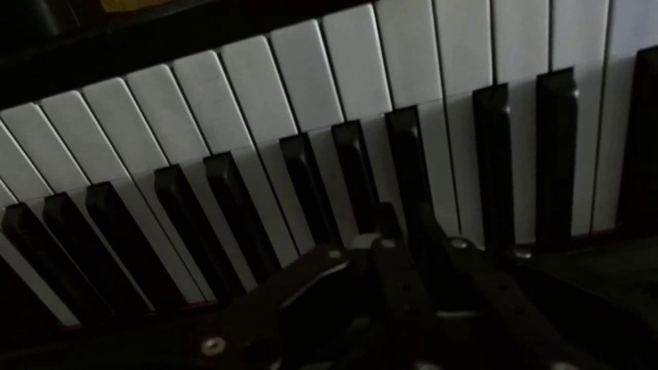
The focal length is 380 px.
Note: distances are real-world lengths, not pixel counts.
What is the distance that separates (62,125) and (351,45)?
0.146 metres

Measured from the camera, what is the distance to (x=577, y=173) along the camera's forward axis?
0.190 meters

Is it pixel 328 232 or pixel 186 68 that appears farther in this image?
pixel 328 232

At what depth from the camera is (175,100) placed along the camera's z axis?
0.587ft

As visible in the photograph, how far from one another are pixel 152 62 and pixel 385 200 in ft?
0.429

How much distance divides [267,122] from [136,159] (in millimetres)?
72

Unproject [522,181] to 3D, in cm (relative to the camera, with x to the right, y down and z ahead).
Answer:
(9.9, -0.2, 19.5)

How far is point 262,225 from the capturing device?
0.700ft

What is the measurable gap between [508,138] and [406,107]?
1.98 inches

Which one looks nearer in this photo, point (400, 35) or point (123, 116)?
point (400, 35)

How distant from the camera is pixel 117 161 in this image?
195 mm

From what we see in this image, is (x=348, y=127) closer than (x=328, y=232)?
Yes

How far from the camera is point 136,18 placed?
165mm

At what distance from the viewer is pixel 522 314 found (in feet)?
0.281

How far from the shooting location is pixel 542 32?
160 millimetres

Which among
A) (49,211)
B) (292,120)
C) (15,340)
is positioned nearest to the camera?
(292,120)

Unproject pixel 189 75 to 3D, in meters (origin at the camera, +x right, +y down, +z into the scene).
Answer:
(-0.064, -0.051, 0.173)

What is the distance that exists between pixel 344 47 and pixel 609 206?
0.163m

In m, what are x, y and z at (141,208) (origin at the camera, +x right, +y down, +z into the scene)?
(-0.105, 0.013, 0.210)

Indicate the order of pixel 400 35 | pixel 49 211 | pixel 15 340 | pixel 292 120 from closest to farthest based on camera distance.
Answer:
pixel 400 35 < pixel 292 120 < pixel 49 211 < pixel 15 340

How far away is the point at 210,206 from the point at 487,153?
147 millimetres

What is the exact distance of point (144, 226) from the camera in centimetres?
21.6

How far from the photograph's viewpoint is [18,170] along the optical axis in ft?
0.653
